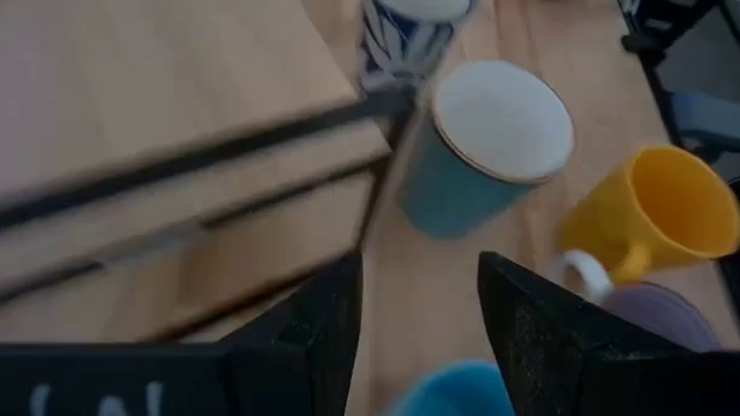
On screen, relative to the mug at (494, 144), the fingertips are lower.
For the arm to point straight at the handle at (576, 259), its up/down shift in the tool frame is 64 mm down.
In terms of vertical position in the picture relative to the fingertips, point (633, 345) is further down.
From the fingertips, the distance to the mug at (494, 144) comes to 140 mm.
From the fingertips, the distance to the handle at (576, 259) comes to 179 mm.
